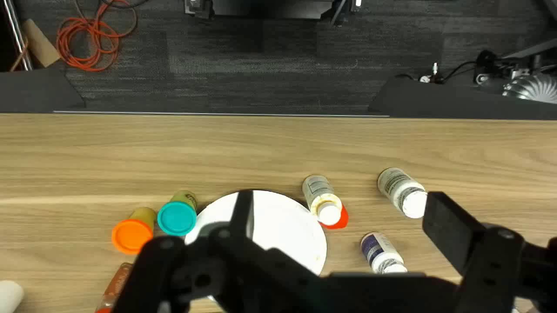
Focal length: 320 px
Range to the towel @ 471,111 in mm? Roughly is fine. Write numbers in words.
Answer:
No towel visible
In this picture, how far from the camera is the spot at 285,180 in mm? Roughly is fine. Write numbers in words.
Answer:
Four hundred eighty-one millimetres
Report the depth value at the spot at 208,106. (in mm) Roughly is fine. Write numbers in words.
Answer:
One thousand five hundred five millimetres
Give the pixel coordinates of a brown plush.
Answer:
No brown plush visible
